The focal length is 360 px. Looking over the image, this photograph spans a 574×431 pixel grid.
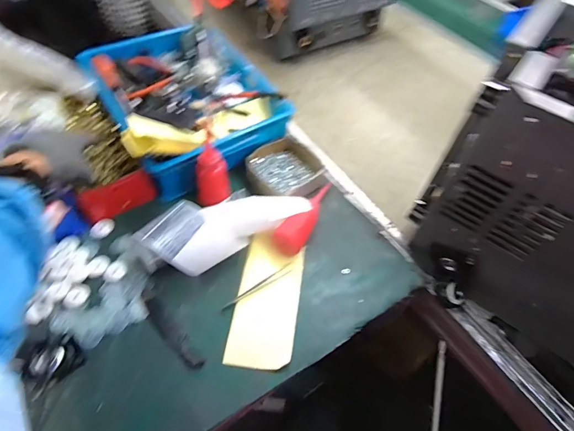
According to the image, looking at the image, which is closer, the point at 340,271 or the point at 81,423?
the point at 81,423

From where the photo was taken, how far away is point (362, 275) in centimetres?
54.5

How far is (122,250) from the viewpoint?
0.55 meters

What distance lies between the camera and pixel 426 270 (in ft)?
1.91

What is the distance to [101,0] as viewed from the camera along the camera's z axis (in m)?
1.07

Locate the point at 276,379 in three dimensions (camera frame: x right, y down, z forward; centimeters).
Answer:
(-1.2, 21.0, 45.5)

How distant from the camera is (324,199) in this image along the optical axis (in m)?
0.63

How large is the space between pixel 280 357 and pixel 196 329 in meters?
0.12

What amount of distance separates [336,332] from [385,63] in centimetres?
75.9

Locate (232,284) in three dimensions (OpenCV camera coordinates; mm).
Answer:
(-80, 103, 529)

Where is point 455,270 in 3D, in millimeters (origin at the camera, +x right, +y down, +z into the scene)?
(264, 86, 549)

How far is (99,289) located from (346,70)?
758mm

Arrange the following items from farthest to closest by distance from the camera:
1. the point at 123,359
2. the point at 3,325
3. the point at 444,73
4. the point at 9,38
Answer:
the point at 444,73
the point at 9,38
the point at 123,359
the point at 3,325

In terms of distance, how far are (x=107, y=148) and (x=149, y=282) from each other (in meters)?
0.26

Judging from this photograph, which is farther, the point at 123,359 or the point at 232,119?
the point at 232,119

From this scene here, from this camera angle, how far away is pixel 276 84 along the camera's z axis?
872 mm

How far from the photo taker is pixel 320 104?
853mm

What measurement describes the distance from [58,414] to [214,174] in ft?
1.18

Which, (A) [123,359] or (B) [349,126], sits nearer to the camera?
(A) [123,359]

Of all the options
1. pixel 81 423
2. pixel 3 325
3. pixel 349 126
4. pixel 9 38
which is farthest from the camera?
pixel 349 126

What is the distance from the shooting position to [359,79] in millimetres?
896

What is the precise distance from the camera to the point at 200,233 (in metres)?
0.50

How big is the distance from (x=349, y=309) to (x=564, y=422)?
0.32 meters
